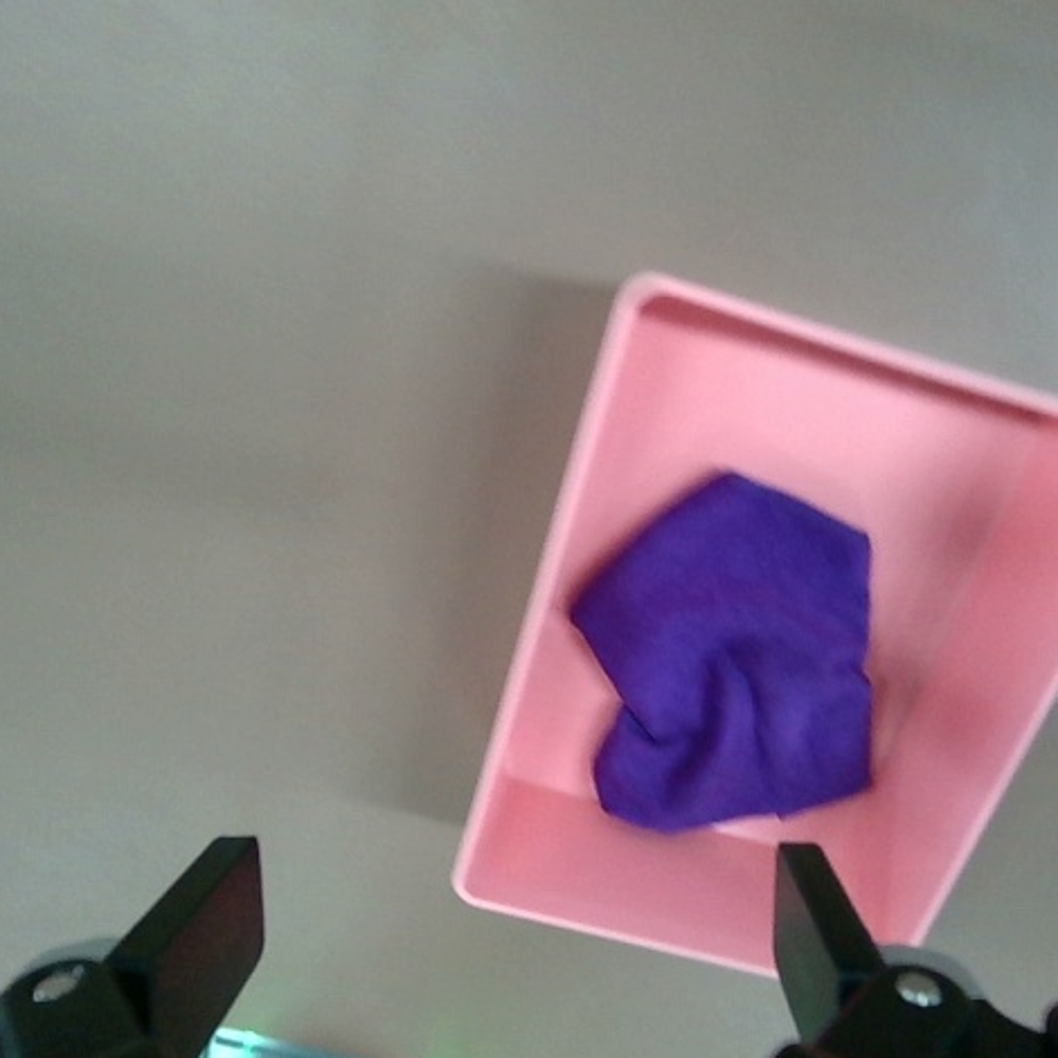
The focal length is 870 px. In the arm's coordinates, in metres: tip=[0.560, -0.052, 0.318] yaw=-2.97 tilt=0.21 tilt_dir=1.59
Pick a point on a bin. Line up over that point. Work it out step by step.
Bin: pixel (1032, 485)
Where the gripper would land: (572, 510)
Gap right in the image ≈ 0.237 m
Gap up in the image ≈ -0.011 m (as if seen from straight overhead; perspective puts the point's pixel above the landing spot)
Image right, in the arm's axes = (cos(yaw), sin(yaw)) = (cos(-2.97), sin(-2.97)) = (-0.985, -0.171)
Image up, in the arm's axes = (-sin(yaw), cos(yaw)) = (0.171, -0.985)
Move = gap right · image right + gap up · image up = 0.237 · (-0.985, -0.171) + (-0.011) · (0.171, -0.985) = (-0.235, -0.030) m
Goal = tip + move = (0.560, -0.052) + (-0.235, -0.030) = (0.325, -0.082) m
Distance to move = √((-0.235)² + (-0.030)²) = 0.237 m
Lined up before the move (within 0.02 m)? 0.237 ≥ 0.02, so no
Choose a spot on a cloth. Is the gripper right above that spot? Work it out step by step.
Cloth: pixel (739, 653)
Where the gripper would land: (572, 510)
Gap right in the image ≈ 0.087 m
Gap up in the image ≈ -0.103 m
Image right, in the arm's axes = (cos(yaw), sin(yaw)) = (cos(-2.97), sin(-2.97)) = (-0.985, -0.171)
Image up, in the arm's axes = (-sin(yaw), cos(yaw)) = (0.171, -0.985)
Move = gap right · image right + gap up · image up = 0.087 · (-0.985, -0.171) + (-0.103) · (0.171, -0.985) = (-0.103, 0.087) m
Goal = tip + move = (0.560, -0.052) + (-0.103, 0.087) = (0.457, 0.035) m
Distance to move = √((-0.103)² + 0.087²) = 0.135 m
Lined up (within 0.02 m)? 0.135 ≥ 0.02, so no
